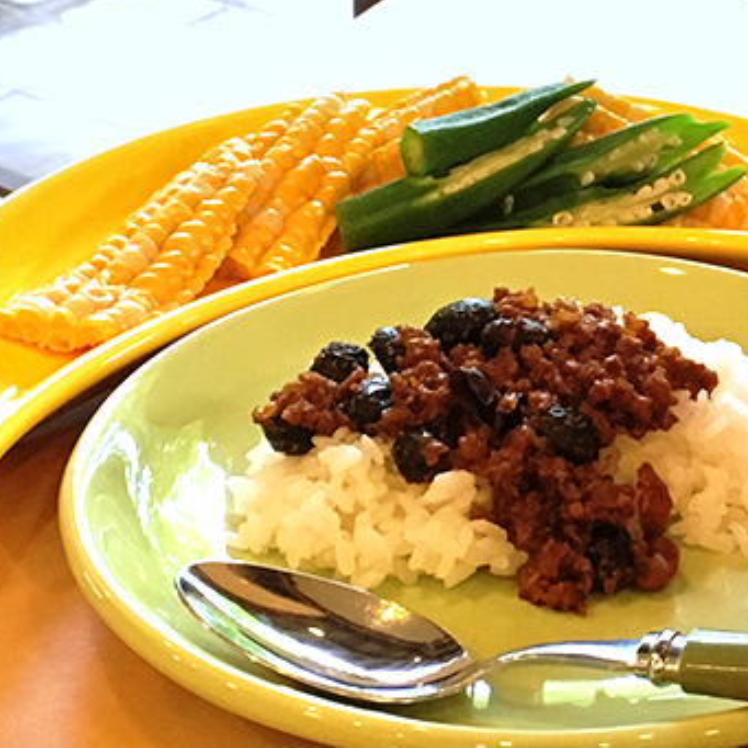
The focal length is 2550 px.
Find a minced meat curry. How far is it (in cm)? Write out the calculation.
Pixel: (518, 428)
Opposite edges: (321, 354), (667, 490)
Span in the image = √((667 - 321)² + (490 - 354)²) = 372 px
Real span ≈ 7.2 cm
Depth = focal length × real span / span in the image = 2550 × 7.2 / 372 = 49.4 cm
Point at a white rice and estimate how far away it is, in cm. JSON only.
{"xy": [439, 534], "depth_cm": 47.9}
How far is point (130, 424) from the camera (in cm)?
50.5
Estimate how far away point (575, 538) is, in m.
0.48
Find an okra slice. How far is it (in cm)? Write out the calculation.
Pixel: (635, 198)
Opposite edges: (470, 227), (744, 172)
Span in the image = √((744 - 470)² + (227 - 172)²) = 279 px
Real span ≈ 6.6 cm
Depth = focal length × real span / span in the image = 2550 × 6.6 / 279 = 60.3 cm
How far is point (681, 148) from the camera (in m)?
0.61
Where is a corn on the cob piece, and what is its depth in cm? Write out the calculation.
Pixel: (141, 259)
Opposite edges: (31, 343), (257, 170)
Span in the image = √((257 - 31)² + (343 - 170)²) = 285 px
Real span ≈ 6.4 cm
Depth = focal length × real span / span in the image = 2550 × 6.4 / 285 = 57.3 cm
